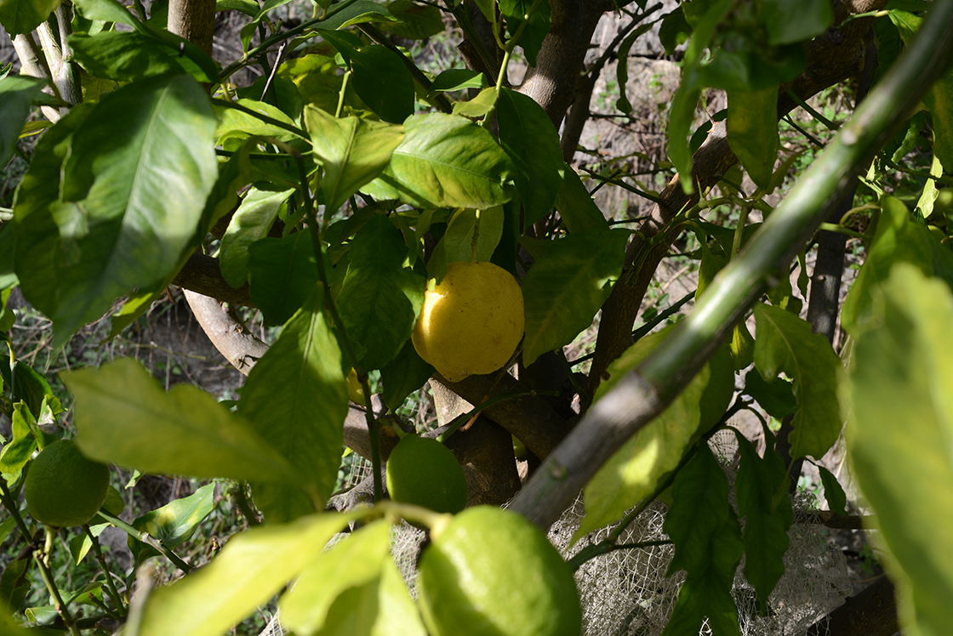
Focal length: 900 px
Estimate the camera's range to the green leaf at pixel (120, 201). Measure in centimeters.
About 36.9 cm from the camera.

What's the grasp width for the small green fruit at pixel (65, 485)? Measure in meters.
Around 0.053 m across.

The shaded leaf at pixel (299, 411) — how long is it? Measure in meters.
0.103 m or so.

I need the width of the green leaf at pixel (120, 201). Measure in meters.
Looks like 0.067 m.

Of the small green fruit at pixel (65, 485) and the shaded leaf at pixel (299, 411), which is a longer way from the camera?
Probably the small green fruit.

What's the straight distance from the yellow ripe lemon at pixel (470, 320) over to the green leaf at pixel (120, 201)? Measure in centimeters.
About 22.5 cm apart.

